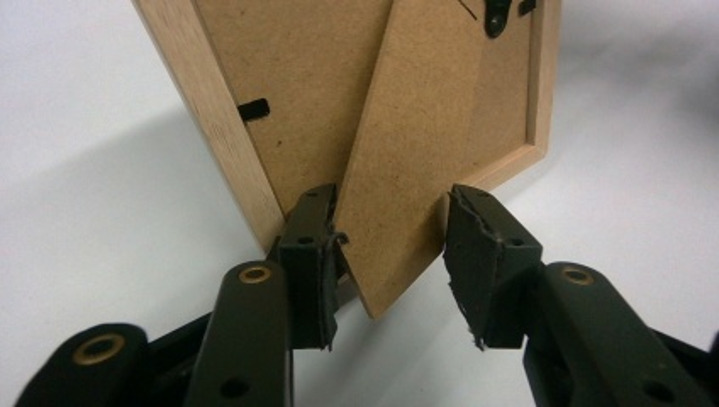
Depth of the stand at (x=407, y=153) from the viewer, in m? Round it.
Around 0.09 metres
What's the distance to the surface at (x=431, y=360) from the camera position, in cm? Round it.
Around 12 centimetres
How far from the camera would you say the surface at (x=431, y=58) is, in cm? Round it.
Around 9 centimetres
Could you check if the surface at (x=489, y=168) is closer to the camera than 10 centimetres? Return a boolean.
False
